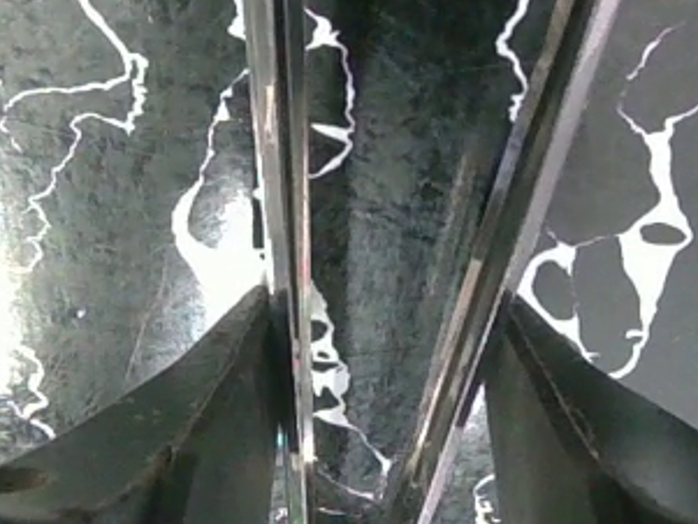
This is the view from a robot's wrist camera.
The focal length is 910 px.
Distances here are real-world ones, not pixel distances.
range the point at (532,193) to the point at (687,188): 2.3cm
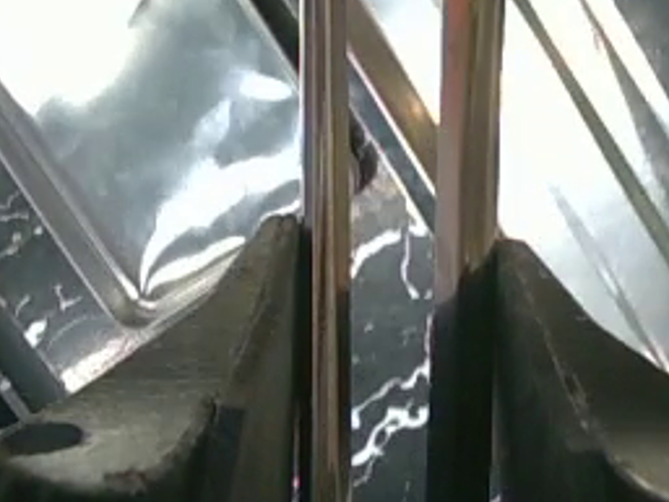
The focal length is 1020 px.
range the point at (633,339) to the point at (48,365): 23.7cm
